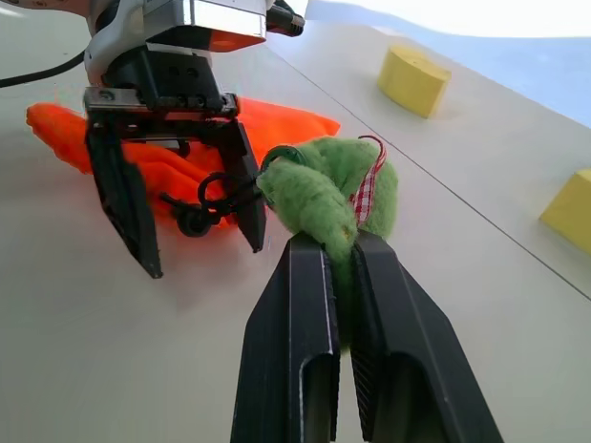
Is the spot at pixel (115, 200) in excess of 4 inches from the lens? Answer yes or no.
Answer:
Yes
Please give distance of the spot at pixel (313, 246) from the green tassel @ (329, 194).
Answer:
The distance is about 0.7 inches.
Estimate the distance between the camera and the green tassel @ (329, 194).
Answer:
Depth: 3.5 inches.
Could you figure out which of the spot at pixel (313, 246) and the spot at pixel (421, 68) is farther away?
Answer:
It's the spot at pixel (421, 68).
